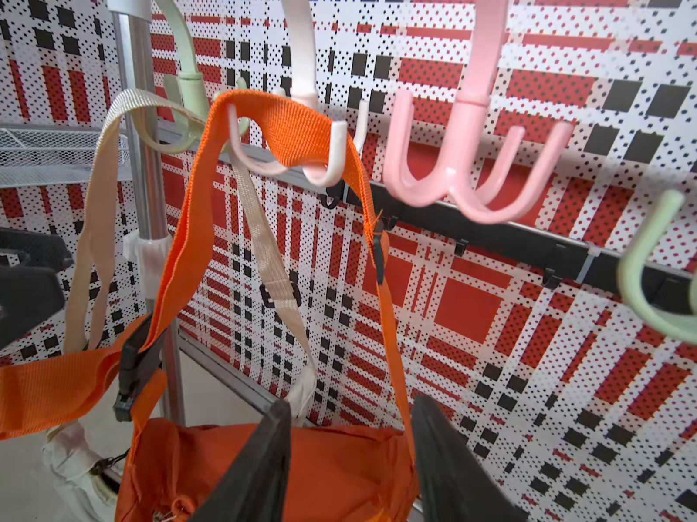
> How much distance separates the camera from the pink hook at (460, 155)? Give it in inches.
Approximately 4.3 inches.
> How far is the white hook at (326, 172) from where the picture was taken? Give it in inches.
Approximately 6.2 inches.
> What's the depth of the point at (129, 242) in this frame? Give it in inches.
Approximately 9.9 inches.
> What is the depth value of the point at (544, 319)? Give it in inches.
Approximately 13.3 inches.
